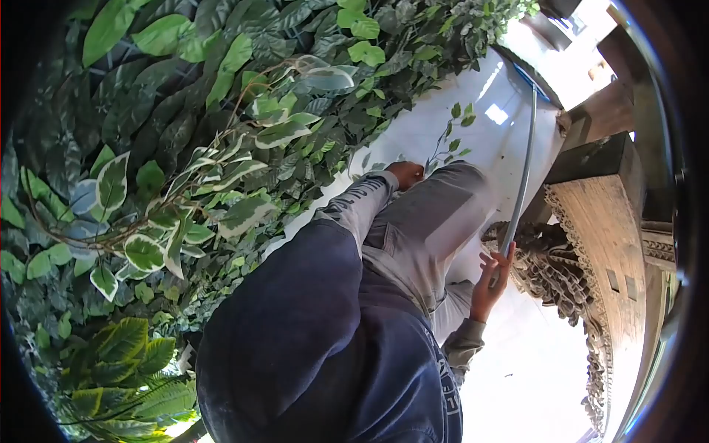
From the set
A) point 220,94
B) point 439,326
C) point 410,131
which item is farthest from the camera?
point 410,131

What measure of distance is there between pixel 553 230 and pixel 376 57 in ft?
1.66

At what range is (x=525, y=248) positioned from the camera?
1.293ft

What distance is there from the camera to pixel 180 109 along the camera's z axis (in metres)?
0.18

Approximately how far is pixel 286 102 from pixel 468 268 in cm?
71.4

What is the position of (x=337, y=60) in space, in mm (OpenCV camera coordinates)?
(-12, -263, 288)

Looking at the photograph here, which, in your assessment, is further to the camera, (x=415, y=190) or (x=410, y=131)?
(x=410, y=131)

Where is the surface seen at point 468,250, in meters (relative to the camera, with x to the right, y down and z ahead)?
(0.421, 0.082, 0.691)

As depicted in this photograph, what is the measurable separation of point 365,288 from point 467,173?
314mm

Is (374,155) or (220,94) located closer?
(220,94)

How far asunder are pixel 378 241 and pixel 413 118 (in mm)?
563

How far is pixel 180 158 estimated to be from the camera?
0.23 m

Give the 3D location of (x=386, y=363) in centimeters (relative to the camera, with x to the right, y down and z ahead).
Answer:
(3.0, 9.7, 13.9)

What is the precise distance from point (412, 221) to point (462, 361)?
30.0 centimetres

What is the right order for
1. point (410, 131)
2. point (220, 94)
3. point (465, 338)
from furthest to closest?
point (410, 131), point (465, 338), point (220, 94)

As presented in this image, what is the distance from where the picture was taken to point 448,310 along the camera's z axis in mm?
490

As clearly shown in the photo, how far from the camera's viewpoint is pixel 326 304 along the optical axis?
0.14 metres

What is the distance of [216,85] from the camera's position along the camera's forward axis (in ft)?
0.65

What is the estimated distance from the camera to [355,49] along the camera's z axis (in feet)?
0.96

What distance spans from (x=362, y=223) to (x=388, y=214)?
72 millimetres

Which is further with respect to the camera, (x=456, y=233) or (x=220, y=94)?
(x=456, y=233)

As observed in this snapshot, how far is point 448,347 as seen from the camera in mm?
368

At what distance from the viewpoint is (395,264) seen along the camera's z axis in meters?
0.40
